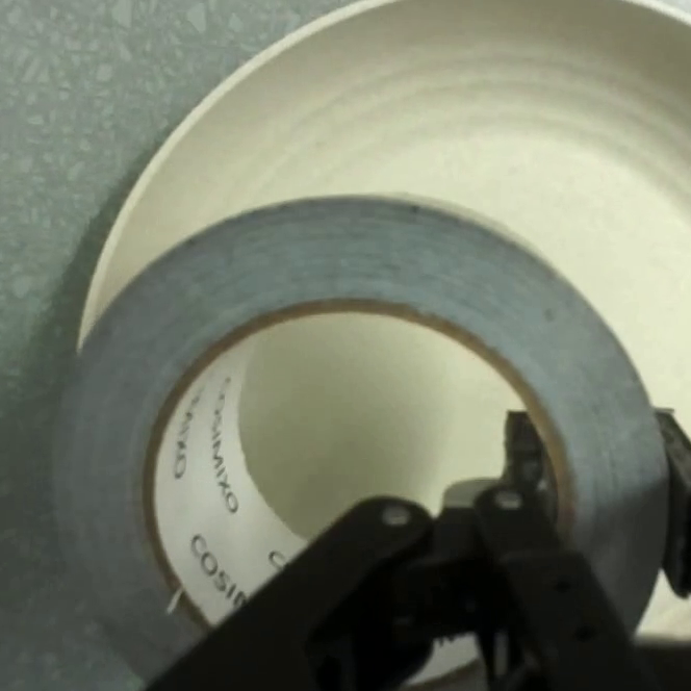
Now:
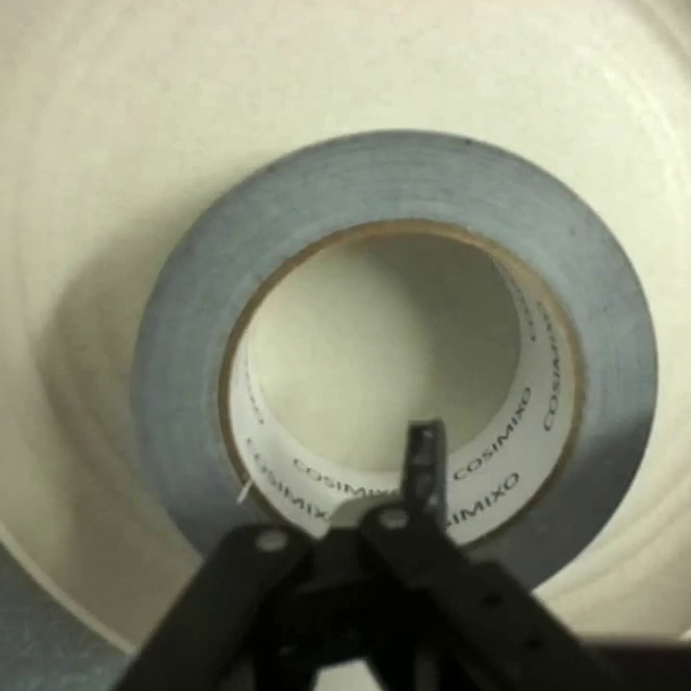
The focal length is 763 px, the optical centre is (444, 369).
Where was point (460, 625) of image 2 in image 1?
on the gripper
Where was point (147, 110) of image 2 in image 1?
hidden
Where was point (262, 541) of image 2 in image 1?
on the gripper
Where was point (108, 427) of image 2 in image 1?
hidden
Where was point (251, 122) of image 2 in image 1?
hidden
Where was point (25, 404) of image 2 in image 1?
hidden
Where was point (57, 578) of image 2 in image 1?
hidden
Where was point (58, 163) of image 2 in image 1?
hidden
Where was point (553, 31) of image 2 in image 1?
[558, 195]
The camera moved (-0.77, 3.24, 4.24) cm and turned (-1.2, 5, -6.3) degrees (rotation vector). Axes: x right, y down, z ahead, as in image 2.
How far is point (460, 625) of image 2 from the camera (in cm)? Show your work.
Same point in image 1: it moves with the camera, so can't triangulate
Depth by eye ≈ 8.9 cm
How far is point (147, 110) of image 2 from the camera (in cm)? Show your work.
Same point in image 1: hidden, so can't triangulate
Depth by eye ≈ 19.0 cm
